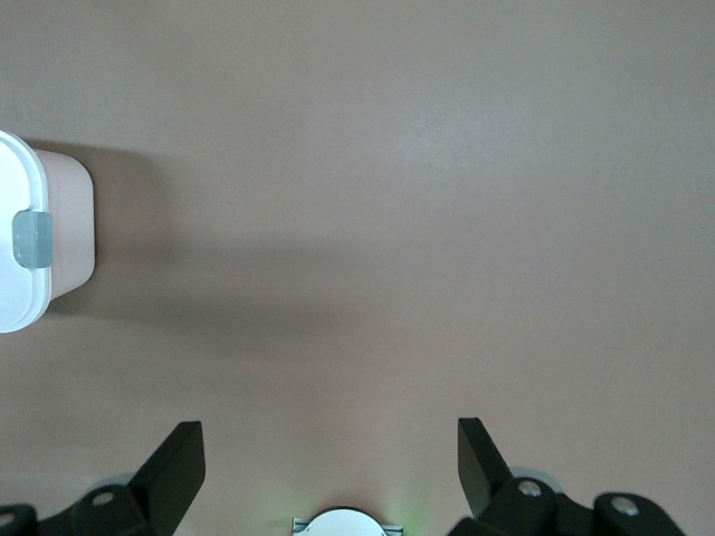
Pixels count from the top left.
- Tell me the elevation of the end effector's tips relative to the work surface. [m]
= 0.480
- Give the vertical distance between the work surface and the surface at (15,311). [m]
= 0.150
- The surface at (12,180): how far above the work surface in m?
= 0.150
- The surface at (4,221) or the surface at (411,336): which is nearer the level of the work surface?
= surface at (411,336)
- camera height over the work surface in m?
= 0.628
